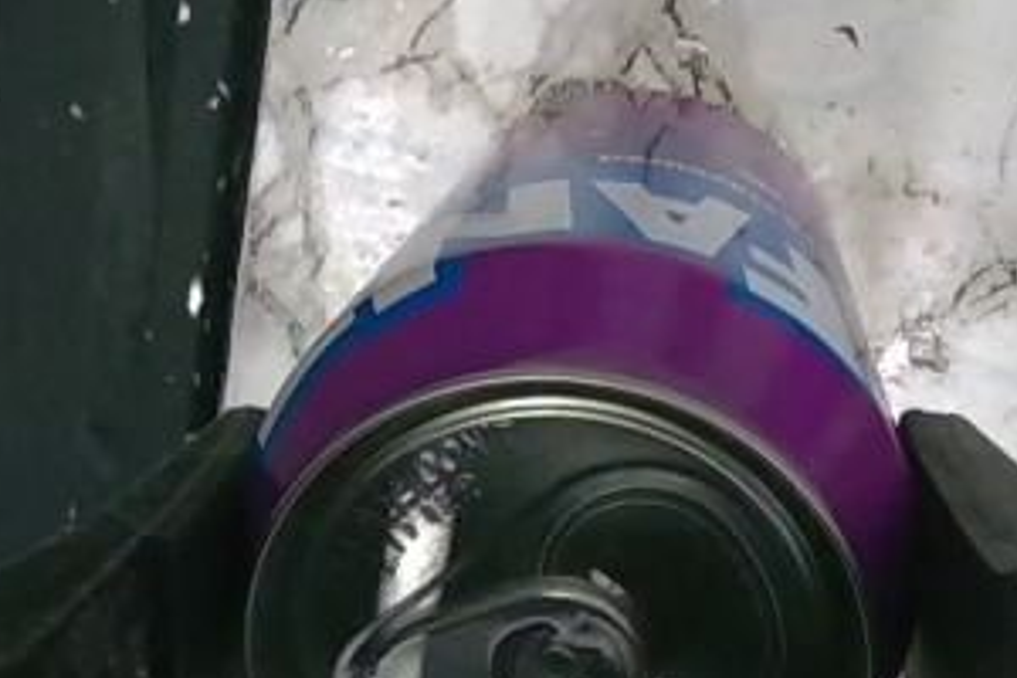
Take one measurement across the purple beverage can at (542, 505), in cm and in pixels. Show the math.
Physical span ≈ 5.7 cm
Opposite edges: (261, 483), (906, 534)
Apparent span = sqrt((906 - 261)^2 + (534 - 483)^2) = 647 px
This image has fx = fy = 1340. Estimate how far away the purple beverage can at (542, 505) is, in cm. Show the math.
Distance = focal length * physical span / apparent span = 1340 * 5.7 / 647 = 11.8 cm
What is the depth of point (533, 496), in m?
0.110
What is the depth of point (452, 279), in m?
0.123
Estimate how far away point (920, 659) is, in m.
0.125
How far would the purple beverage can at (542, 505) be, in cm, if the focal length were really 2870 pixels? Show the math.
Distance = focal length * physical span / apparent span = 2870 * 5.7 / 647 = 25.3 cm
